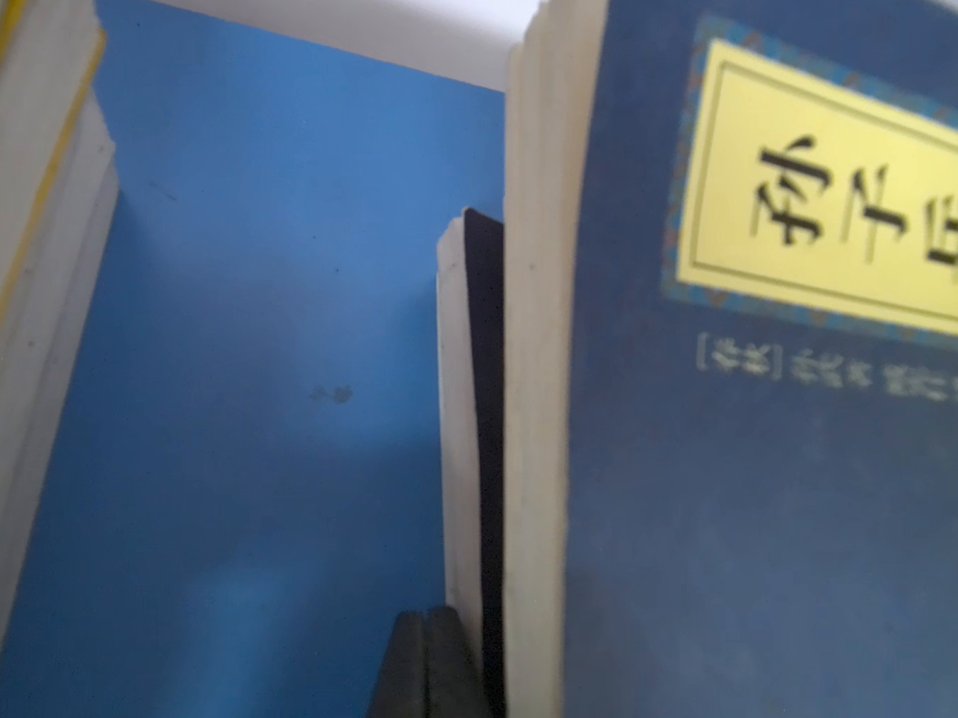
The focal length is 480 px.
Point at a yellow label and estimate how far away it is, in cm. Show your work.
Position in the image: (854, 211)
Opposite edges: (870, 319), (910, 112)
Size in pixels = sqrt((910 - 870)^2 + (319 - 112)^2) = 211 px
Real size: about 3.4 cm
Distance = focal length * real size / size in pixels = 480 * 3.4 / 211 = 7.7 cm
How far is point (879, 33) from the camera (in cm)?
7.7
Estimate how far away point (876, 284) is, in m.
0.08
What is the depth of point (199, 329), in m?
0.11
